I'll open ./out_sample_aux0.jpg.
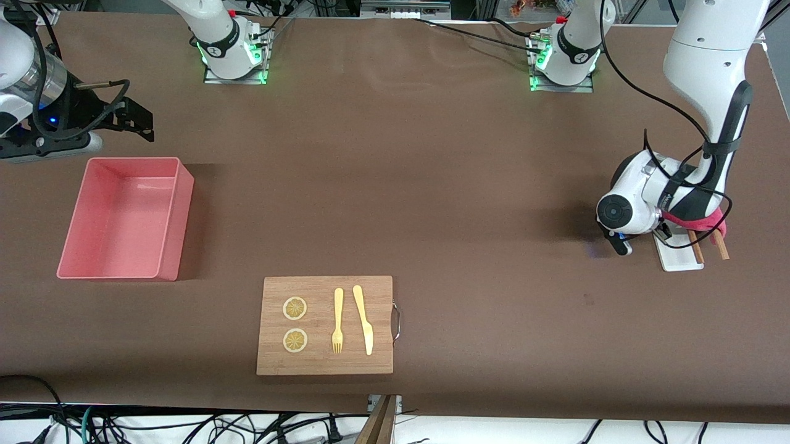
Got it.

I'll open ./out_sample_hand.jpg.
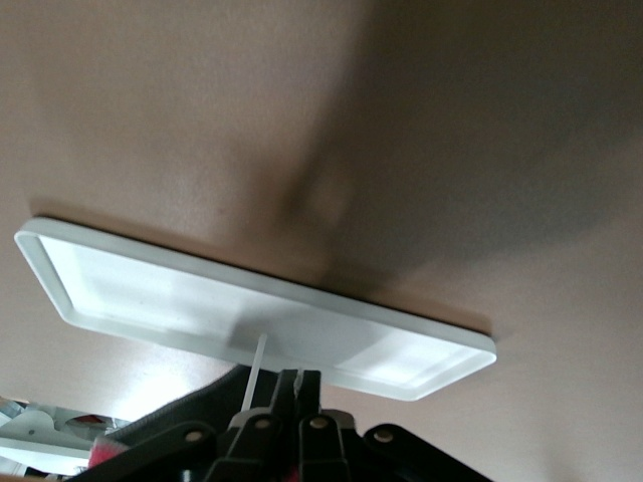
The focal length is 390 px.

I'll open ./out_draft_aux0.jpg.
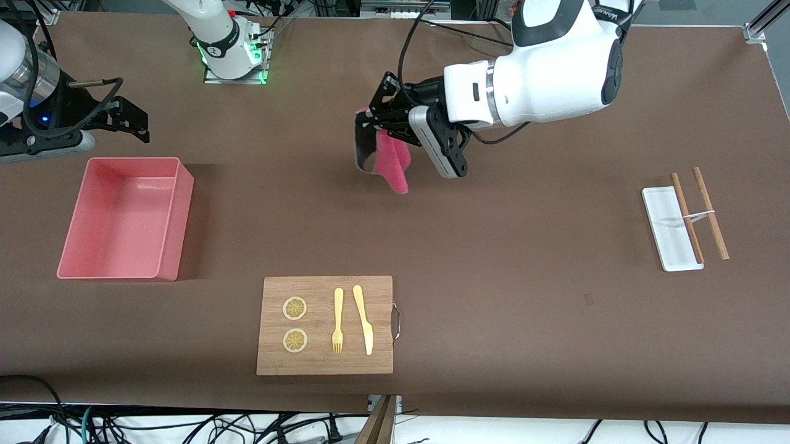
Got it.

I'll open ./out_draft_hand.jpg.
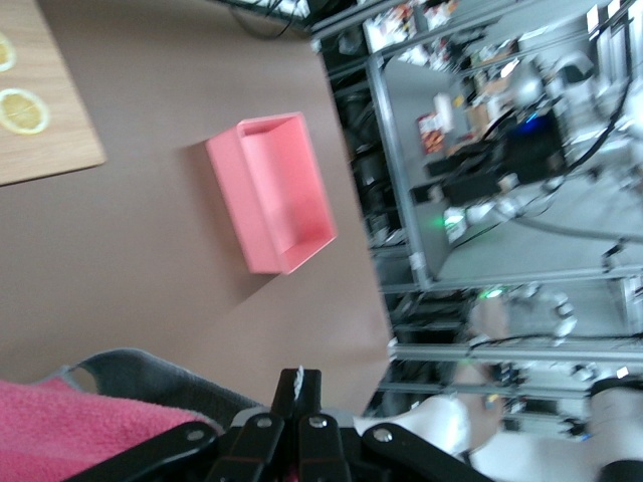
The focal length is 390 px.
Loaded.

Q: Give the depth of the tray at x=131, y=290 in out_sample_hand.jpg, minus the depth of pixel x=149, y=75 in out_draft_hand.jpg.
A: -50.6 cm
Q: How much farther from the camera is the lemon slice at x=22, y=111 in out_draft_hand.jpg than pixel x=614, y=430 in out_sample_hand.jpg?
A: 20.3 cm
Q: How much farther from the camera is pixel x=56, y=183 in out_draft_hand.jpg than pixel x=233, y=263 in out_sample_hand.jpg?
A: 37.2 cm
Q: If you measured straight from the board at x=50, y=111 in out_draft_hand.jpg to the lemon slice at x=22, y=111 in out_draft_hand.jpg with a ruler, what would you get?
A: 3.7 cm
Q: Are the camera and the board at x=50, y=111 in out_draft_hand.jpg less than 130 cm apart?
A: yes
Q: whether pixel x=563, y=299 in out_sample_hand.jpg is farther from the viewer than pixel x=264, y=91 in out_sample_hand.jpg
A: yes
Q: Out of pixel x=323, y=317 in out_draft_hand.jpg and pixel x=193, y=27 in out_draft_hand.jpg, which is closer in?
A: pixel x=193, y=27 in out_draft_hand.jpg
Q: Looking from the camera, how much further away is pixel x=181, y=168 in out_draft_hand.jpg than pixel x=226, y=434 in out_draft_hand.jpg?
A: 63.4 cm
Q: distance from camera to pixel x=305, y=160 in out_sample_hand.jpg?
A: 12.7 cm
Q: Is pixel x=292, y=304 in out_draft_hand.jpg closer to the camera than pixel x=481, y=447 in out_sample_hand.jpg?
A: no
